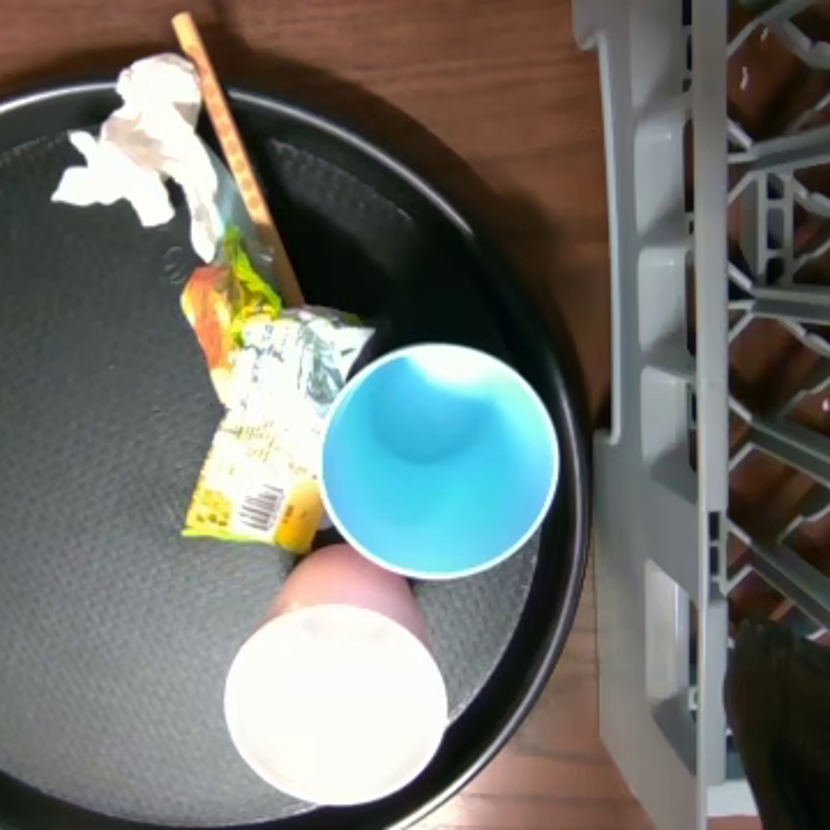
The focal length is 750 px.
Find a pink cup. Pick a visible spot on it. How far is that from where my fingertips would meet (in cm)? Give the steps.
Where the fingertips would meet: at (344, 686), depth ≈ 9.5 cm
Pink cup: at (335, 683), depth ≈ 25.7 cm
Forward = object depth − fingertip depth = 25.7 − 9.5 = 16.2 cm
Right of the fingertips ≈ -0.3 cm
Down from the fingertips ≈ 5.9 cm
Distance = √(forward² + right² + down²) = √(16.2² + (-0.3)² + 5.9²) = 17.2 cm
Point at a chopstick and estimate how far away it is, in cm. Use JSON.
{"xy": [217, 102], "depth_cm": 27.4}
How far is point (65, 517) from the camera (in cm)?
33.9
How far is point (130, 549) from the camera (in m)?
0.340
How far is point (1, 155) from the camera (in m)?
0.305
